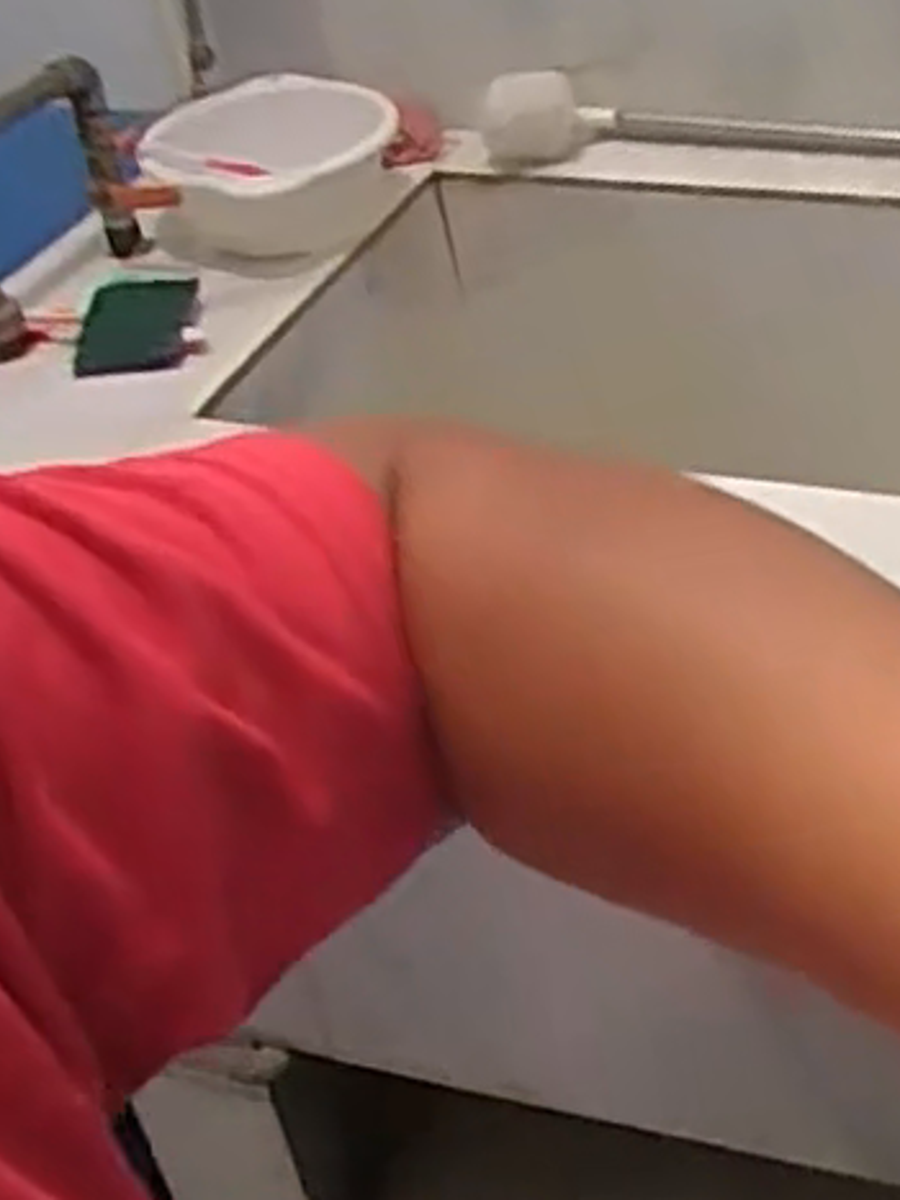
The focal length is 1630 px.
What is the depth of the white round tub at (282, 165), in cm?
135.7
